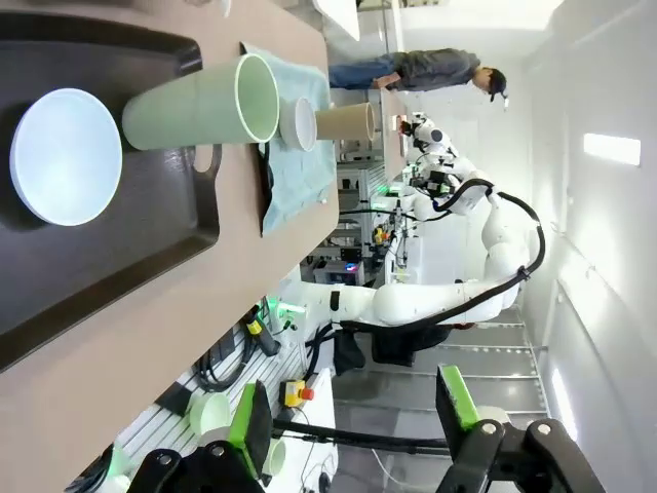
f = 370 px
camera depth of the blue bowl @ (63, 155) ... 26.8 centimeters
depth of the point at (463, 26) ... 422.3 centimeters
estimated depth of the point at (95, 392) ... 35.4 centimeters
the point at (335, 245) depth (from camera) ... 366.2 centimeters
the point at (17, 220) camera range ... 25.2 centimeters
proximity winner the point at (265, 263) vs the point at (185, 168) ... the point at (185, 168)
